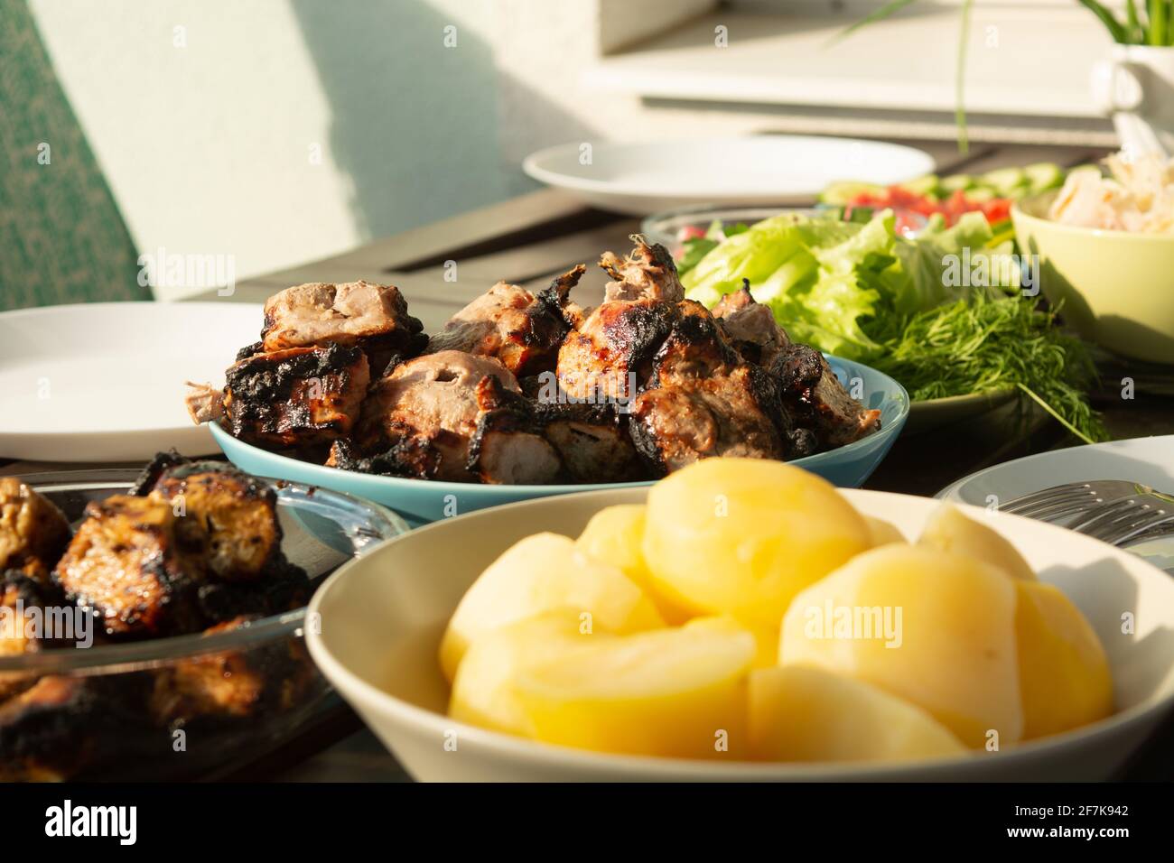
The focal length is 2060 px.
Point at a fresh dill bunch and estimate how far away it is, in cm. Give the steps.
Location: (996, 358)
Opposite edges: (864, 328), (1094, 379)
Span in the image = √((1094 - 864)² + (379 - 328)²) = 236 px
Physical span ≈ 10.2 cm
Depth = focal length · physical span / span in the image = 2060 · 10.2 / 236 = 89.0 cm
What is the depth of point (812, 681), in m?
0.482
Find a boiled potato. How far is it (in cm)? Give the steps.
Location: (918, 636)
Opposite edges: (803, 592), (1017, 676)
Span in the image = √((1017 - 803)² + (676 - 592)²) = 230 px
Physical span ≈ 5.5 cm
Depth = focal length · physical span / span in the image = 2060 · 5.5 / 230 = 49.3 cm
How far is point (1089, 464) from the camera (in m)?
0.745
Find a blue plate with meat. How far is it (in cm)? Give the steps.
Location: (535, 394)
Opposite edges: (189, 399), (899, 387)
Span in the image = √((899 - 189)² + (399 - 387)²) = 710 px
Physical span ≈ 23.9 cm
Depth = focal length · physical span / span in the image = 2060 · 23.9 / 710 = 69.3 cm
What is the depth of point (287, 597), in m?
0.572
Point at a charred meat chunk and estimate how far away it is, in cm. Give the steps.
Location: (547, 440)
Opposite edges: (477, 430), (635, 453)
Span in the image = √((635 - 477)² + (453 - 430)²) = 160 px
Physical span ≈ 5.2 cm
Depth = focal length · physical span / span in the image = 2060 · 5.2 / 160 = 67.0 cm
